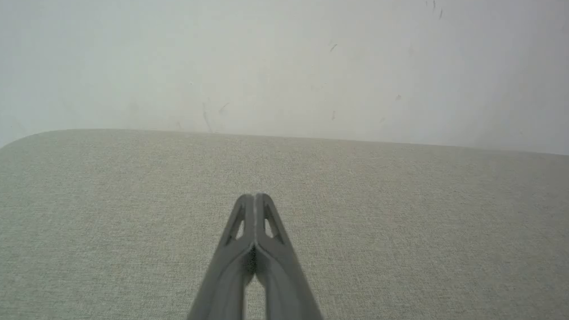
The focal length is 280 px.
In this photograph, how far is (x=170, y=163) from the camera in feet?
1.105

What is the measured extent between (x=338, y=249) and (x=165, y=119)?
483 millimetres

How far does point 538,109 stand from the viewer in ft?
2.090

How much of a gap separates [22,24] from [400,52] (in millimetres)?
702

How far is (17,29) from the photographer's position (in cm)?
46.3

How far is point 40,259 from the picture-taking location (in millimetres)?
200

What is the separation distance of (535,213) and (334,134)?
0.372 meters

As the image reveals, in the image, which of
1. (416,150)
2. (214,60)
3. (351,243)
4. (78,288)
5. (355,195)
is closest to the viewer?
(78,288)

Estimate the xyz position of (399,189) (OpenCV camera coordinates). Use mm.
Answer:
(129, 34, 327)

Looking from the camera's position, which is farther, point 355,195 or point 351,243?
point 355,195

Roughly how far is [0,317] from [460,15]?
71.7cm

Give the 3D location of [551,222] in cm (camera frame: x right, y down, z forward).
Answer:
(28.0, 6.6, 30.2)

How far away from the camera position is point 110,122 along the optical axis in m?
0.576

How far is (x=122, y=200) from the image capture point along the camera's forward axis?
266mm

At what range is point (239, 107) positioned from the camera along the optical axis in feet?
1.903

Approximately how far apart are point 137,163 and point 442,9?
564mm

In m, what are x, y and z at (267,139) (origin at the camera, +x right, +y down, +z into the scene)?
(-0.027, -0.031, 0.430)

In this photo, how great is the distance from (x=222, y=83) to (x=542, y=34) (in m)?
0.625

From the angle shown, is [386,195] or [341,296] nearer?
[341,296]

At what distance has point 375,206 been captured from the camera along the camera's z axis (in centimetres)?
29.4

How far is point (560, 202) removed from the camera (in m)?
0.341

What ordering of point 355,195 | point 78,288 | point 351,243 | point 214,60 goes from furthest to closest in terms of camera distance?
point 214,60 > point 355,195 > point 351,243 > point 78,288
